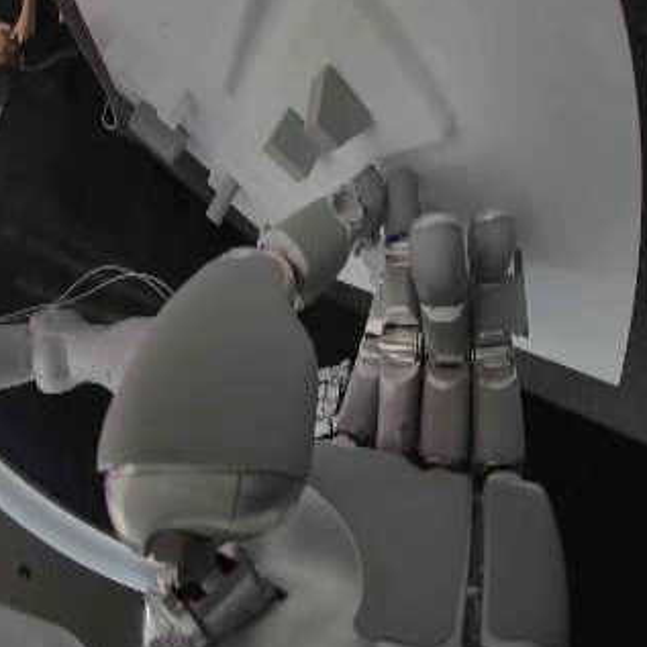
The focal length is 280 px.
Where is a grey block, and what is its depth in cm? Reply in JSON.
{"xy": [288, 145], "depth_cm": 10.8}
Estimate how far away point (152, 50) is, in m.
0.127
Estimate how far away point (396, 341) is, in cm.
9.3
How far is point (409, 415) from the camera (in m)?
0.084
